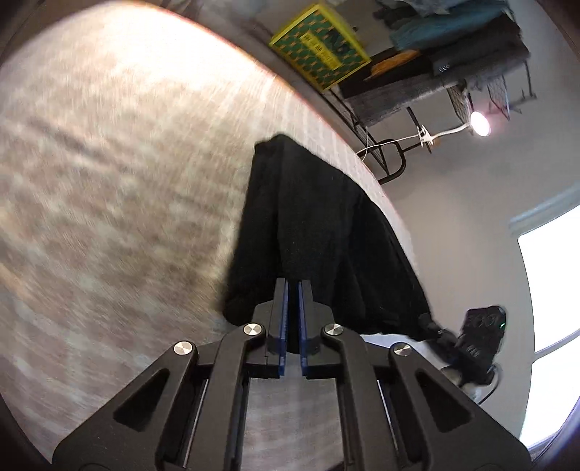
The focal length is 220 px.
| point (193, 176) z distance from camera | 18 centimeters. |
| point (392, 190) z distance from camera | 165 centimeters. |
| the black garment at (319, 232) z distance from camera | 20 centimeters. |
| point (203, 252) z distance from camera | 16 centimeters. |
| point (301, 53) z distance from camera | 71 centimeters. |
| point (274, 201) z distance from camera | 19 centimeters. |
